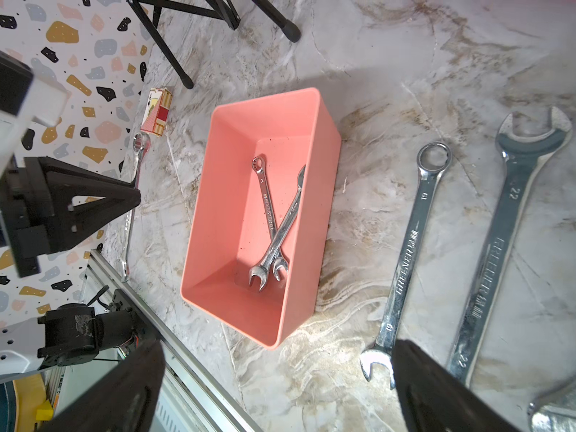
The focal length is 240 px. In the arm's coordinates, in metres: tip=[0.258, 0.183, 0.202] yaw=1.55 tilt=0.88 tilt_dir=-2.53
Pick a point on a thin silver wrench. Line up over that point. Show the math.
Thin silver wrench: at (280, 264)
Spot straight below the gripper: (387, 303)
Gap right in the image ≈ -0.127 m
Gap up in the image ≈ 0.035 m
Image right, in the arm's axes = (cos(yaw), sin(yaw)) = (cos(1.55), sin(1.55)) = (0.021, 1.000)
Image up, in the arm's axes = (-sin(yaw), cos(yaw)) = (-1.000, 0.021)
Move = gap right × image right + gap up × image up = -0.127 × (0.021, 1.000) + 0.035 × (-1.000, 0.021) = (-0.038, -0.126) m
Goal = tip + move = (0.258, 0.183) + (-0.038, -0.126) = (0.220, 0.057) m
Length of the move = √((-0.038)² + (-0.126)²) = 0.132 m
Already lined up (within 0.02 m)? 0.132 ≥ 0.02, so no
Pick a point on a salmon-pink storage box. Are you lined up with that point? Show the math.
Salmon-pink storage box: at (280, 128)
Spot straight below the gripper: (387, 303)
Gap right in the image ≈ -0.109 m
Gap up in the image ≈ 0.199 m
Image right, in the arm's axes = (cos(yaw), sin(yaw)) = (cos(1.55), sin(1.55)) = (0.021, 1.000)
Image up, in the arm's axes = (-sin(yaw), cos(yaw)) = (-1.000, 0.021)
Move = gap right × image right + gap up × image up = -0.109 × (0.021, 1.000) + 0.199 × (-1.000, 0.021) = (-0.201, -0.105) m
Goal = tip + move = (0.258, 0.183) + (-0.201, -0.105) = (0.057, 0.078) m
Length of the move = √((-0.201)² + (-0.105)²) = 0.227 m
Lined up (within 0.02 m)? 0.227 ≥ 0.02, so no
